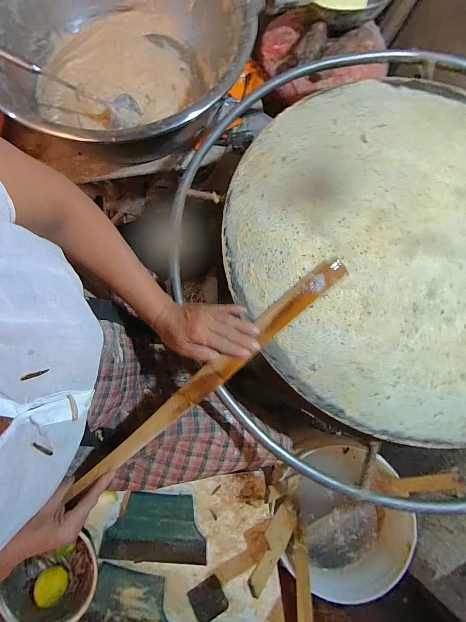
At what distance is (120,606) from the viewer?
0.497 metres

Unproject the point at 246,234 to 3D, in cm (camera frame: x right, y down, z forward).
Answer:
(1.6, -12.9, 48.2)

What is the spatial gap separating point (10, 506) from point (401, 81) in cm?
85.5

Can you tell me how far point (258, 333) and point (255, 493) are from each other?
1.150ft

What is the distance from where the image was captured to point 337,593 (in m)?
0.571

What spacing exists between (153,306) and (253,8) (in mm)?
684

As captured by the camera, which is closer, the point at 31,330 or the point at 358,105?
the point at 31,330

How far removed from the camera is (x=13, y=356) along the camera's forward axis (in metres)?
0.195

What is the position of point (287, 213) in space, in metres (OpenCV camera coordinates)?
(0.086, -0.166, 0.495)

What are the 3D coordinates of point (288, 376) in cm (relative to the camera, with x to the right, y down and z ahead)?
(7.8, 10.1, 44.7)

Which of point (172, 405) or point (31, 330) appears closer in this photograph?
point (31, 330)

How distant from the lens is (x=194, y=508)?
1.813 ft

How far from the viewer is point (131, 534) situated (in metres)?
0.515

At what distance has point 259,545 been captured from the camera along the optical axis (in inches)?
22.05

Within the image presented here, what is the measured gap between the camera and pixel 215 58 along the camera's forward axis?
2.457 feet

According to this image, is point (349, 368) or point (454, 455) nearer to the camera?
point (349, 368)

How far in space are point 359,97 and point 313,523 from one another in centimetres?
86.9

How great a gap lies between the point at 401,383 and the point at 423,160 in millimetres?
392

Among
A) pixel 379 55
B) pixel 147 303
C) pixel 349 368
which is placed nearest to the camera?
pixel 147 303

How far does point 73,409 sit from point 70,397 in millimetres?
11

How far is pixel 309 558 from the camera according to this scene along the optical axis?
2.058 ft

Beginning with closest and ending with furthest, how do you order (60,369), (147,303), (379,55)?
(60,369)
(147,303)
(379,55)

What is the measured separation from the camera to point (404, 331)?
482 millimetres
